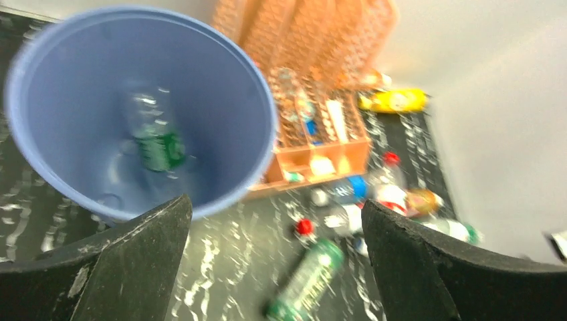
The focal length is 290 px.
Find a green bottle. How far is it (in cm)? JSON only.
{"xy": [290, 307], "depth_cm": 47.6}
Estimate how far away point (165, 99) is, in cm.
40.8
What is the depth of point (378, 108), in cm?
82.4
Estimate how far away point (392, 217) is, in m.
0.106
